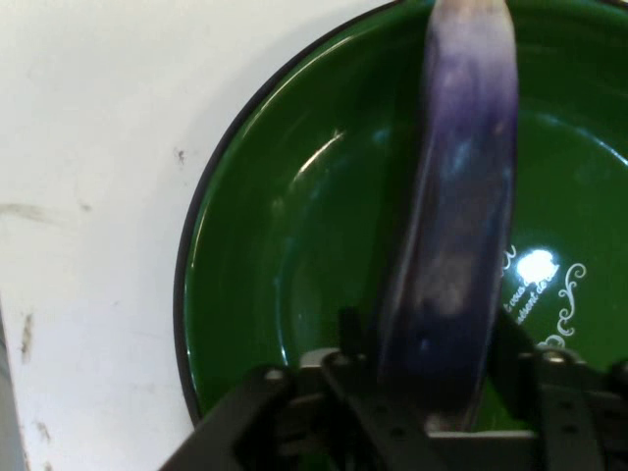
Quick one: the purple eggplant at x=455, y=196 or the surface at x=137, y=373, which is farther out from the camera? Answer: the surface at x=137, y=373
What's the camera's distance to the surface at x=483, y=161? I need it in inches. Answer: 7.0 inches
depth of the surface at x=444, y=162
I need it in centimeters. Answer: 17.9 centimeters
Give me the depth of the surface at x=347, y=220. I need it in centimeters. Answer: 23.4 centimeters
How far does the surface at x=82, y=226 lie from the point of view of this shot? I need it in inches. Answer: 9.9 inches
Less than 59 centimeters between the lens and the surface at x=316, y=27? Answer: yes
